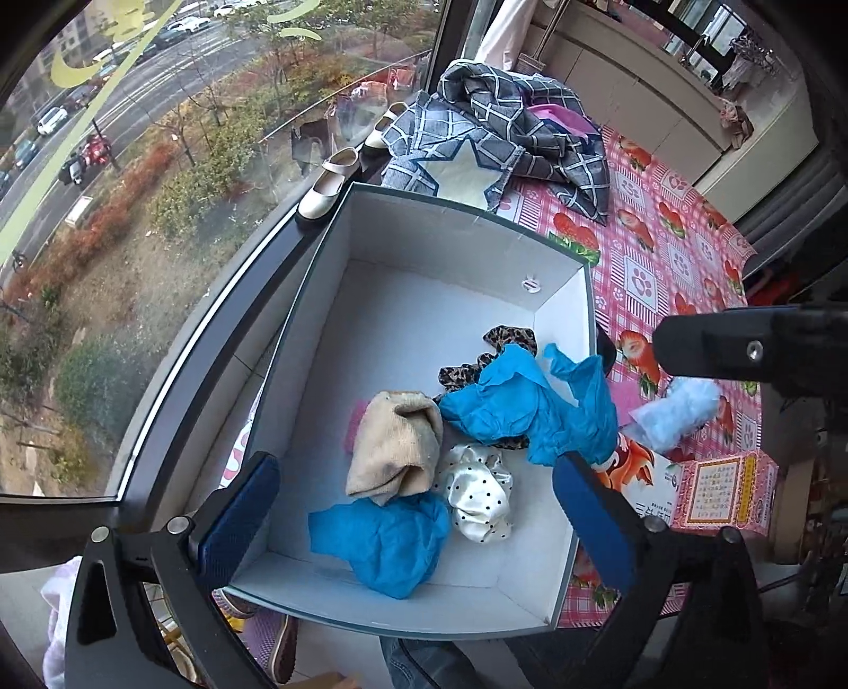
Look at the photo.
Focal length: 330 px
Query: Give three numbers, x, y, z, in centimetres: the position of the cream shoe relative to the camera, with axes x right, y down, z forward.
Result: (-21.7, -44.0, 71.2)
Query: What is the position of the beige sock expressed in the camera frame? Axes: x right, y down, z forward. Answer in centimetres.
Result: (-1.0, 5.1, 18.1)
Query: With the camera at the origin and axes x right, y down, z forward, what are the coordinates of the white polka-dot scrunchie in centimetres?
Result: (4.1, 8.9, 20.6)
